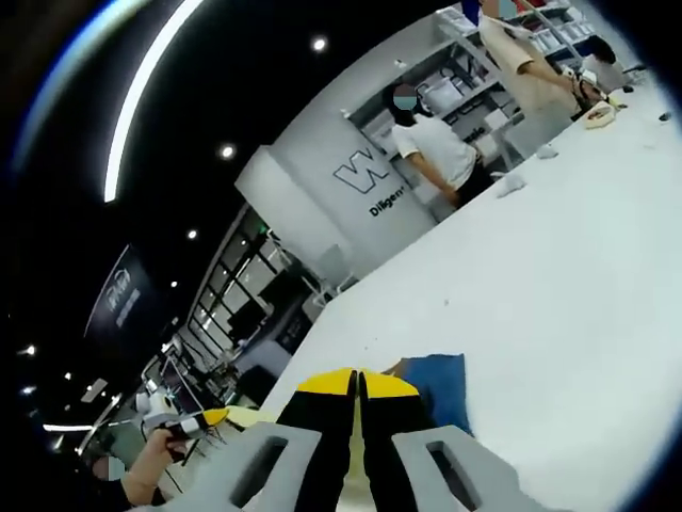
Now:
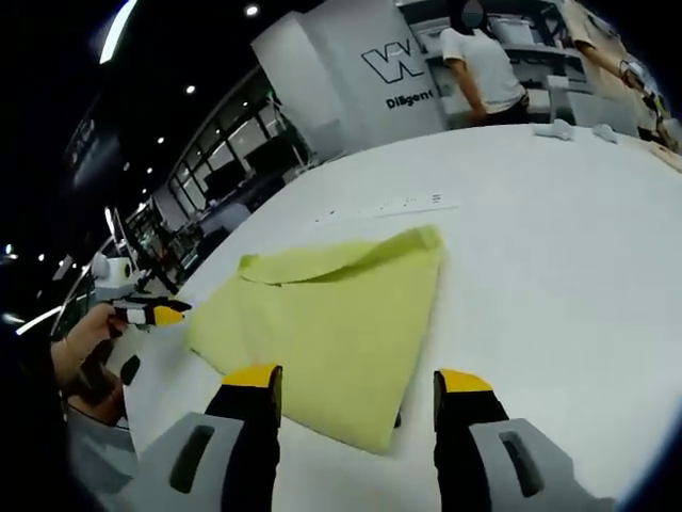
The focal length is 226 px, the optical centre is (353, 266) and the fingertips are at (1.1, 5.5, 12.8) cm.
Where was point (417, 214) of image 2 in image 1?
[435, 325]
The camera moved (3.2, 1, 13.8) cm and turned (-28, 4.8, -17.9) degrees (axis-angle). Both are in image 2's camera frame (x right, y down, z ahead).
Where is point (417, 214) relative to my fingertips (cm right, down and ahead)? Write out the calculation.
In image 1: (435, 325)
Lens distortion: too large to triangulate
Estimated depth ~ 30.3 cm
Right of the camera ~ 9.0 cm
Down from the camera ~ -7.3 cm
From the fingertips = (right, down, depth) - fingertips = (9.0, -7.3, 30.3) - (1.1, 5.5, 12.8) = (7.9, -12.8, 17.5) cm
Would closing now pinch that exact spot? no
